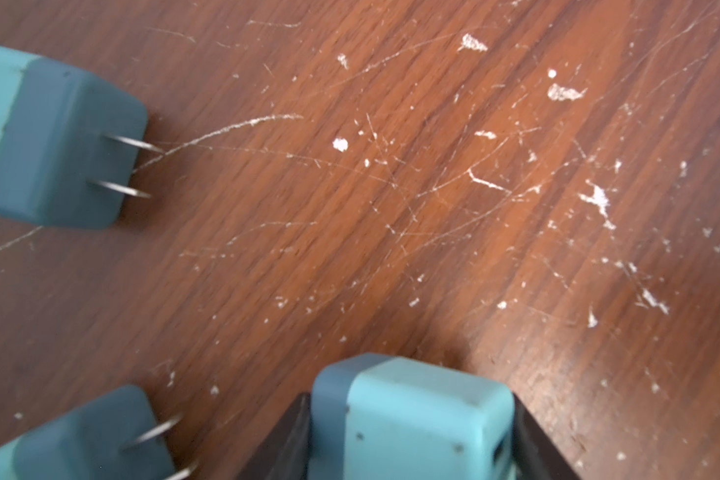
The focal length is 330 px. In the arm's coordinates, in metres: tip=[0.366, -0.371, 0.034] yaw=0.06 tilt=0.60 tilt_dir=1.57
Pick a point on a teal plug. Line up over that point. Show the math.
Teal plug: pixel (419, 416)
Spot straight below the gripper: (401, 384)
Offset right in the image ≈ 0.001 m
Offset up in the image ≈ 0.008 m, after correcting for the viewing angle (in raw pixels, the point is below the landing spot)
Image right, in the arm's axes = (cos(yaw), sin(yaw)) = (cos(0.06), sin(0.06)) = (0.998, 0.060)
Image up, in the arm's axes = (-sin(yaw), cos(yaw)) = (-0.060, 0.998)
Move = offset right × image right + offset up × image up = 0.001 × (0.998, 0.060) + 0.008 × (-0.060, 0.998) = (0.001, 0.008) m
New position = tip + move = (0.366, -0.371) + (0.001, 0.008) = (0.367, -0.363) m
Length of the move = √(0.001² + 0.008²) = 0.008 m
Lined up already (within 0.02 m)? 0.008 < 0.02, so yes
